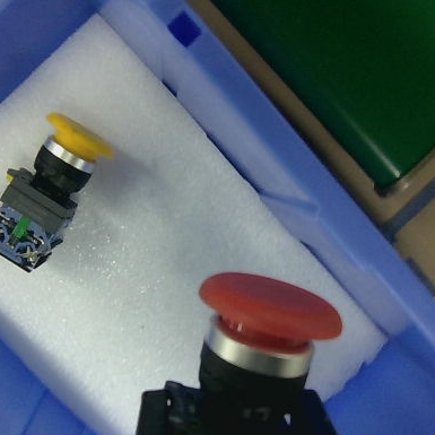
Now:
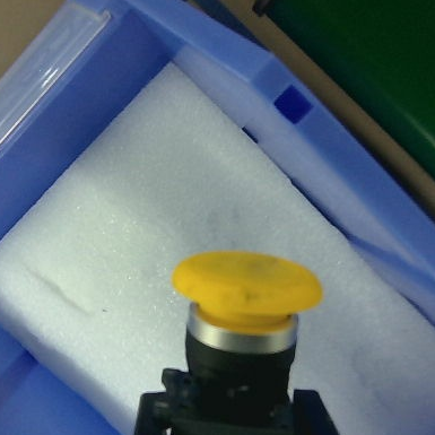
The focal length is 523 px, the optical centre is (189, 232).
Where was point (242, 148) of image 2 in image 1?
[162, 100]
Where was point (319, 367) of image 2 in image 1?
hidden
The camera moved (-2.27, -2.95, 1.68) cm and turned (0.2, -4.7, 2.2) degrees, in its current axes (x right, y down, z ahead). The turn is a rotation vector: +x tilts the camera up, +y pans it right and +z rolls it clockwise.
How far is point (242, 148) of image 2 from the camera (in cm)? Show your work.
Match in image 1: (162, 100)
Lens distortion: small
With the camera's turn undone = (162, 100) rotated by (-0.2, 4.7, -2.2) degrees = (200, 102)
Parallax in y = 102 - 148 = -46 px
Pixels from centre = 102 - 232 = -130 px
Depth = (focal length * move down - pixels from centre * move ahead) / parallax = (523 * (-2.95) - (-130) * 1.68) / (-46) = (-1542.85 - (-218.4)) / (-46) = -1324.45 / (-46) = 28.8 cm
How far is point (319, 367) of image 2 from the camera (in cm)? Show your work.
Match in image 1: hidden, so can't triangulate
Depth: about 30.4 cm
